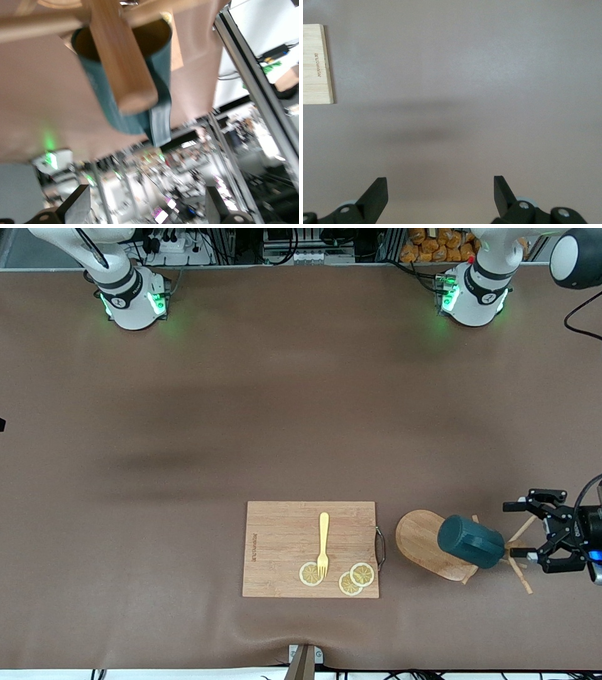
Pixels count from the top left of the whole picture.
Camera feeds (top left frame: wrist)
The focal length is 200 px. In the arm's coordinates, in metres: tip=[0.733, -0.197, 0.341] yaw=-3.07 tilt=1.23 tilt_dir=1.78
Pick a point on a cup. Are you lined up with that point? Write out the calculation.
Cup: at (104, 100)
Going straight down, the gripper lands at: (124, 130)
Gap right in the picture ≈ -0.004 m
Gap up in the picture ≈ 0.032 m
Picture right, in the arm's axes = (cos(yaw), sin(yaw)) = (cos(-3.07), sin(-3.07)) = (-0.997, -0.072)
Picture up, in the arm's axes = (-sin(yaw), cos(yaw)) = (0.072, -0.997)
Move = gap right × picture right + gap up × picture up = -0.004 × (-0.997, -0.072) + 0.032 × (0.072, -0.997) = (0.006, -0.032) m
New position = tip + move = (0.733, -0.197) + (0.006, -0.032) = (0.739, -0.229) m
Length of the move = √(0.006² + (-0.032)²) = 0.033 m
Lined up (within 0.02 m)? 0.033 ≥ 0.02, so no
